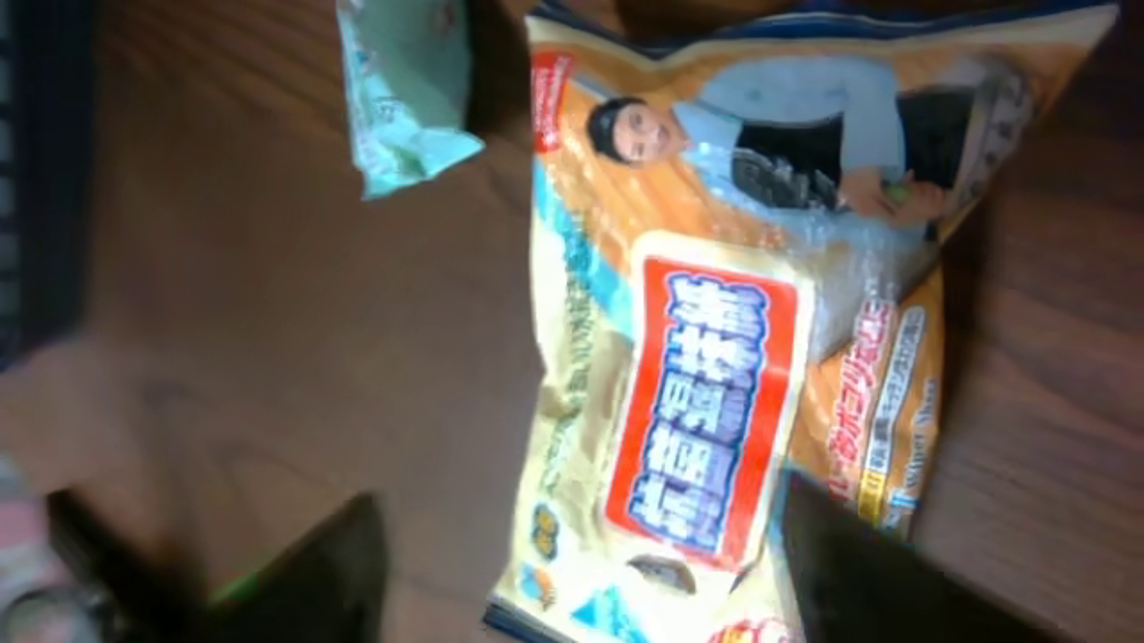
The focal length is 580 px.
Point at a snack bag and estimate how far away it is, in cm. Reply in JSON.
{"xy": [403, 34], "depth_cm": 19.3}
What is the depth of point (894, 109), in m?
0.114
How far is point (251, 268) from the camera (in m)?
0.316
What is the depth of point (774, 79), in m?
0.124
